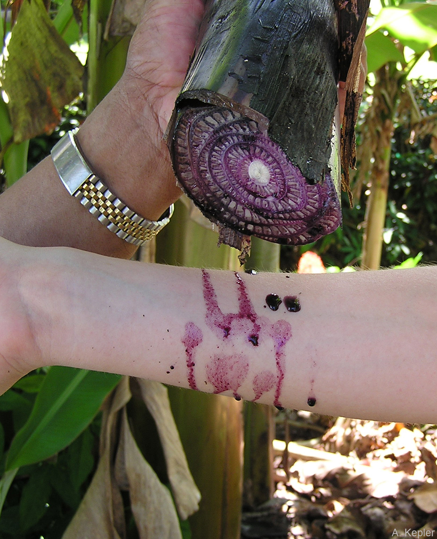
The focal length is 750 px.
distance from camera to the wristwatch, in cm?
35.0
